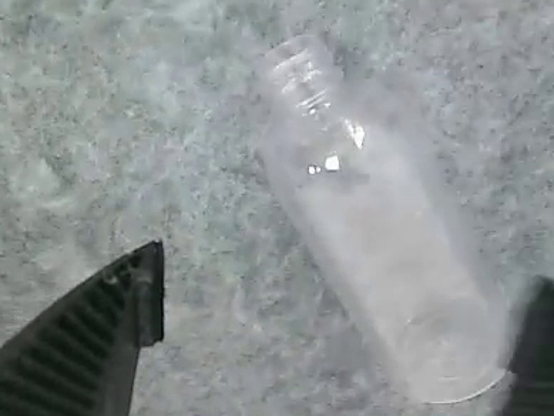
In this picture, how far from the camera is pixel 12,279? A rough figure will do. 205 millimetres
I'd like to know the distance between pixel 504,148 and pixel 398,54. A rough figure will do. 46 millimetres
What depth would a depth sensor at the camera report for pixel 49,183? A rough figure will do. 193 millimetres
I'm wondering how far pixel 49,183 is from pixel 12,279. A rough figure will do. 37 millimetres
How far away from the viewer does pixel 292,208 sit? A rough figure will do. 206 millimetres
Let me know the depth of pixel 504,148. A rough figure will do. 203 millimetres
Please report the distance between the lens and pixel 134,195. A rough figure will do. 198 millimetres
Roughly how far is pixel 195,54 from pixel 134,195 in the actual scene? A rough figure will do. 49 millimetres
